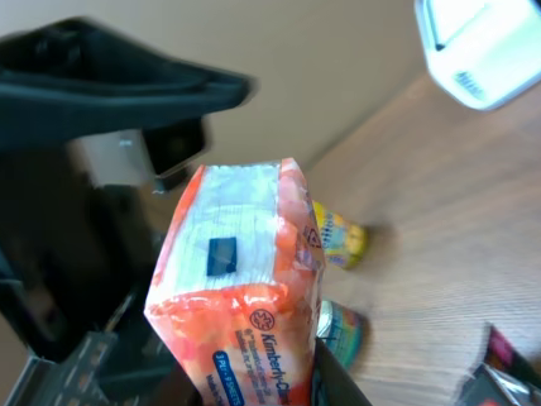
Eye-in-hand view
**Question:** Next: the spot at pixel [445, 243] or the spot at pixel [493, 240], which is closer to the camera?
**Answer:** Pretty sure it's the spot at pixel [493, 240].

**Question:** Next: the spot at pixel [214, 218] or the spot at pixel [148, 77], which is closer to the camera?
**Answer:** Pretty sure it's the spot at pixel [214, 218].

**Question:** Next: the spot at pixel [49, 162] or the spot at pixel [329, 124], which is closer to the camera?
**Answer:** Pretty sure it's the spot at pixel [49, 162].

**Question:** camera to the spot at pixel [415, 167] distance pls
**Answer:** Roughly 44.5 cm from the viewpoint.

